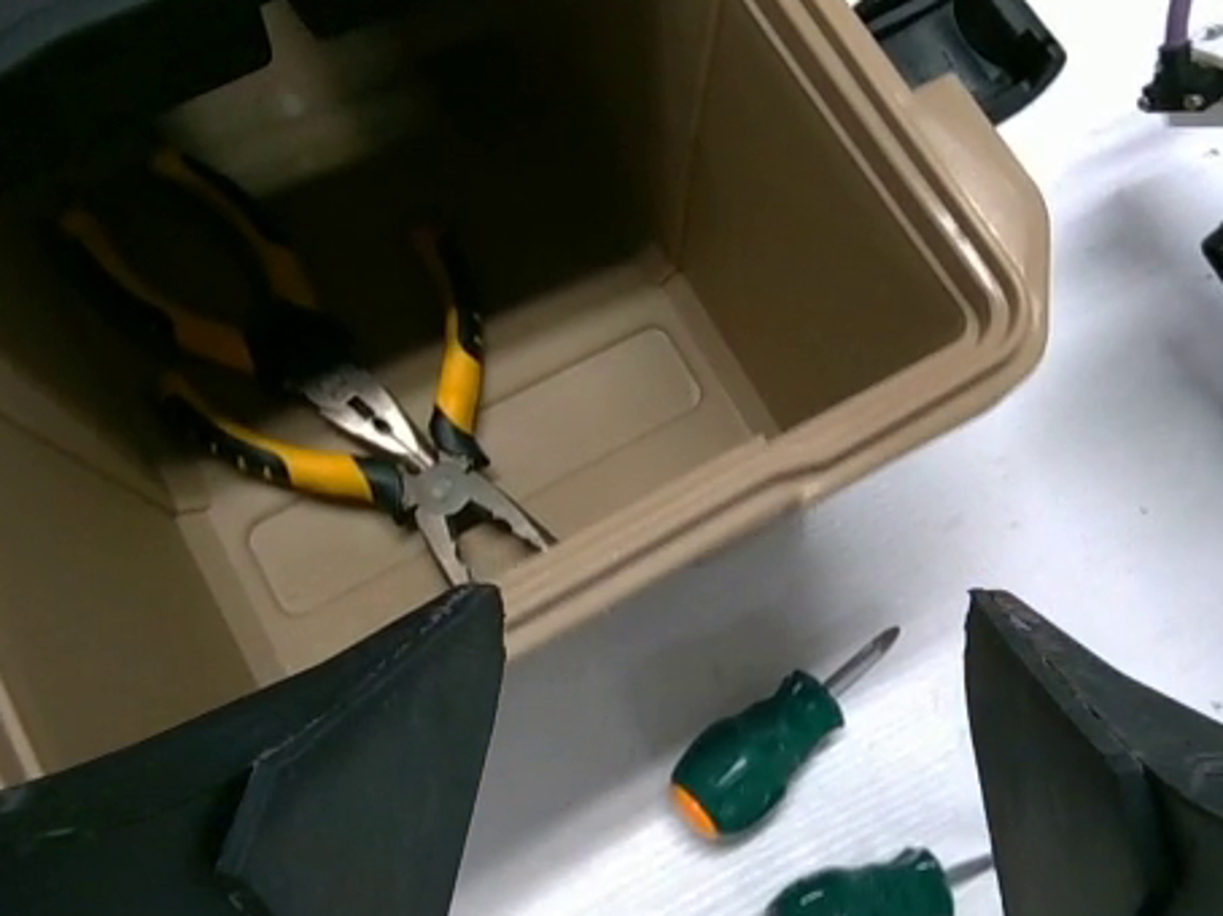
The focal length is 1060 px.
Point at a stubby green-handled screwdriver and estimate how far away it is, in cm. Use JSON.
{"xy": [742, 763], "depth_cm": 33.7}
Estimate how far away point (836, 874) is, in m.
0.34
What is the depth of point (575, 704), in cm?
36.2
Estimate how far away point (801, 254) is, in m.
0.29
